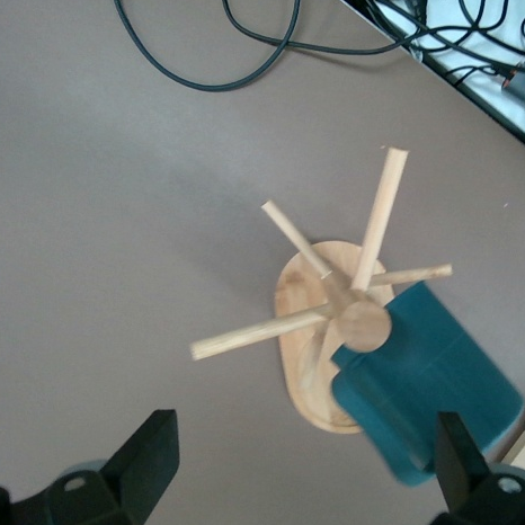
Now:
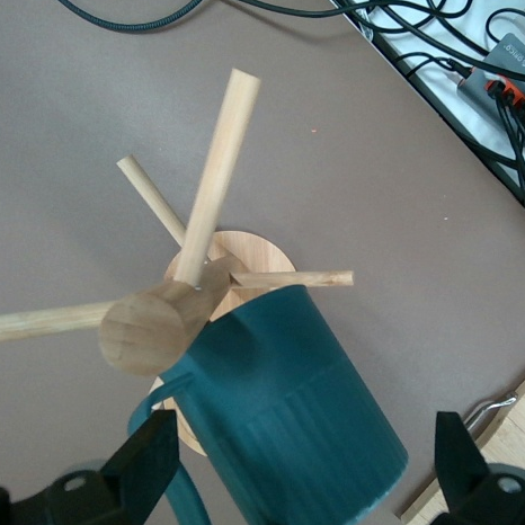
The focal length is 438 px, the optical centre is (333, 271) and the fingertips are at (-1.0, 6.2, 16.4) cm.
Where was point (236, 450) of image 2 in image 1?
[401, 403]
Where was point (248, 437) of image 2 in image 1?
[409, 393]
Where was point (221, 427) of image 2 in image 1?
[390, 388]
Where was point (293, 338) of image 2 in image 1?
[432, 319]
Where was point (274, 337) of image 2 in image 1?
[419, 320]
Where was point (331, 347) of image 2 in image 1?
[456, 323]
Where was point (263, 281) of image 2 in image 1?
[380, 280]
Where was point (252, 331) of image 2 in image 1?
[403, 320]
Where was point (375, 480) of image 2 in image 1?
[499, 418]
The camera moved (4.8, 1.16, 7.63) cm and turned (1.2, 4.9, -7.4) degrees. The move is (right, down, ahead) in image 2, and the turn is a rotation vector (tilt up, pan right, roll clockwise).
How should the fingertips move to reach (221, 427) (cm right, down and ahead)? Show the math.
In image 1: (390, 388)
Lens distortion: small
Without the rotation = (390, 388) rotated by (-1.2, -4.9, 7.4) degrees = (336, 401)
Disparity in x = 336 - 221 = 115 px
Pixels from centre = 336 - 333 = 3 px
Depth = (focal length * move right - pixels from centre * move ahead) / disparity = (438 * 4.8 - 3 * 7.63) / 115 = (2102.4 - 22.89) / 115 = 2079.51 / 115 = 18.1 cm
Right of the camera = (x - centre x) * depth / focal length = (221 - 333) * 18.1 / 438 = -4.6 cm
Down from the camera = (y - centre y) * depth / focal length = (427 - 271) * 18.1 / 438 = 6.4 cm
Offset = (right, down, depth) - fingertips = (-4.6, 6.4, 18.1) - (-1.0, 6.2, 16.4) = (-3.6, 0.2, 1.7) cm
Between the fingers? no
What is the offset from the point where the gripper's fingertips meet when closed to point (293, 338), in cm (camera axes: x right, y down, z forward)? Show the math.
In image 1: (432, 319)
Lens distortion: small
Without the rotation = (432, 319) rotated by (-1.2, -4.9, 7.4) degrees = (386, 337)
Disparity in x = 386 - 293 = 93 px
Pixels from centre = 386 - 333 = 53 px
Depth = (focal length * move right - pixels from centre * move ahead) / disparity = (438 * 4.8 - 53 * 7.63) / 93 = (2102.4 - 404.39) / 93 = 1698.01 / 93 = 18.3 cm
Right of the camera = (x - centre x) * depth / focal length = (293 - 333) * 18.3 / 438 = -1.7 cm
Down from the camera = (y - centre y) * depth / focal length = (338 - 271) * 18.3 / 438 = 2.8 cm
Offset = (right, down, depth) - fingertips = (-1.7, 2.8, 18.3) - (-1.0, 6.2, 16.4) = (-0.7, -3.4, 1.9) cm
Between the fingers? no
